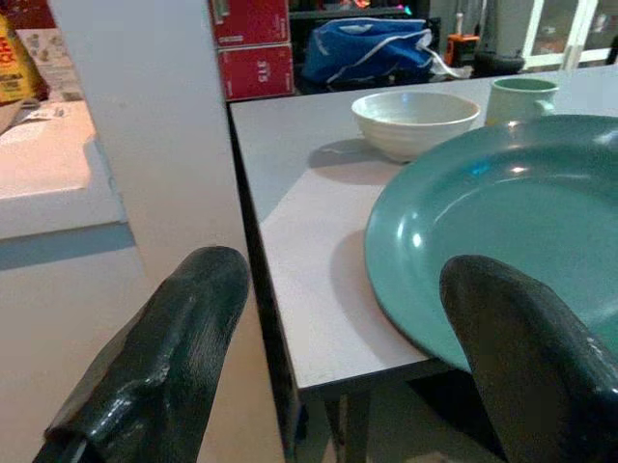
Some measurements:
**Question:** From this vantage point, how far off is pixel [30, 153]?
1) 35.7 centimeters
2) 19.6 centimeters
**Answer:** 1)

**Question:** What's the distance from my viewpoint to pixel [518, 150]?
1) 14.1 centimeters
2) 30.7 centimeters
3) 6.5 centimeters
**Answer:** 2)

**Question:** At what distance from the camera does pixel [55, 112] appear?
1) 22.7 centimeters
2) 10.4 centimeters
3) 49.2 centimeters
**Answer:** 3)

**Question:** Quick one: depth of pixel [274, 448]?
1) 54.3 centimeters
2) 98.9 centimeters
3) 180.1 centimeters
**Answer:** 1)

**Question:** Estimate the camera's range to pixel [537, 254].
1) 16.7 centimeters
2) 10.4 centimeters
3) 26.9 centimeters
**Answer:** 3)

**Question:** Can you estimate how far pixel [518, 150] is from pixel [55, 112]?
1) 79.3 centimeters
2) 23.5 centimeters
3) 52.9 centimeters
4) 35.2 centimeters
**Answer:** 3)

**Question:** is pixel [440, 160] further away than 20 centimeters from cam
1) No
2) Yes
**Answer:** 2)

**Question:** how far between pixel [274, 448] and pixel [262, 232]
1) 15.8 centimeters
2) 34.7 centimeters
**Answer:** 2)

